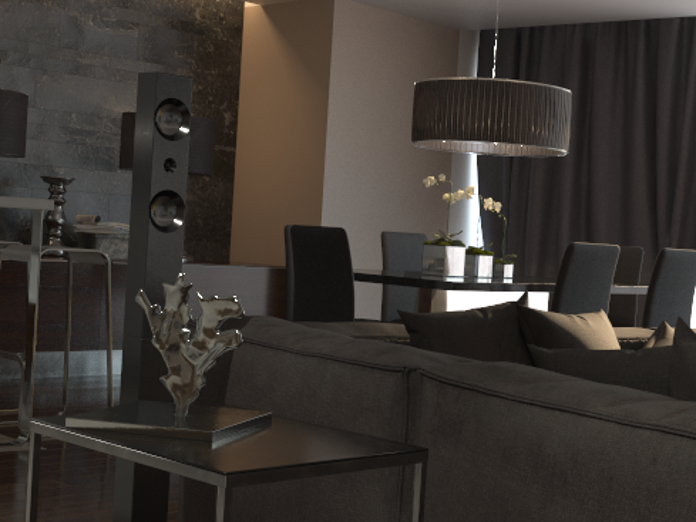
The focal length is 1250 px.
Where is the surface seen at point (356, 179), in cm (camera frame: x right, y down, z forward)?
(6, -55, 860)

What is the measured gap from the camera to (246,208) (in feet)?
29.4

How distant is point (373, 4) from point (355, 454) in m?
6.70

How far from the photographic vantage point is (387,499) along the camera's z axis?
2.62 m

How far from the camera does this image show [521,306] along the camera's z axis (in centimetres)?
363

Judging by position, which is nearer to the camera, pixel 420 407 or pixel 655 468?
pixel 655 468

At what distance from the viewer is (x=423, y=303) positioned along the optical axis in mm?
6028

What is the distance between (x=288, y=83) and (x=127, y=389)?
603 cm

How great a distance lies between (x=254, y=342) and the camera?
10.4 ft

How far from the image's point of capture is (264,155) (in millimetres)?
8849

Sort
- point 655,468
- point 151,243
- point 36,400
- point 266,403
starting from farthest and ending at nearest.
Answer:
point 36,400 > point 266,403 > point 151,243 > point 655,468

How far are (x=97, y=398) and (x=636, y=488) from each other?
5035 mm

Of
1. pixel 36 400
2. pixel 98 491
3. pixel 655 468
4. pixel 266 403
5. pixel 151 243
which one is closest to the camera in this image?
pixel 655 468

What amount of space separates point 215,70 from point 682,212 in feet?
11.1

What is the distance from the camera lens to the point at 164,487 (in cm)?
287

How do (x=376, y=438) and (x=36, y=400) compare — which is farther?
(x=36, y=400)

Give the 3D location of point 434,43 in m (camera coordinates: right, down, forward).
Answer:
(0.64, -1.59, 9.12)

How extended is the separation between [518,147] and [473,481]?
400cm

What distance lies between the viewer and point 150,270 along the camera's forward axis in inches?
111

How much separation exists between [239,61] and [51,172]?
65.4 inches

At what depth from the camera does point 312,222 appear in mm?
8446

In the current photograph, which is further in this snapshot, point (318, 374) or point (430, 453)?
point (318, 374)

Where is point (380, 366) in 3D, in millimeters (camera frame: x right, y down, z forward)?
(71, 224, 2676)
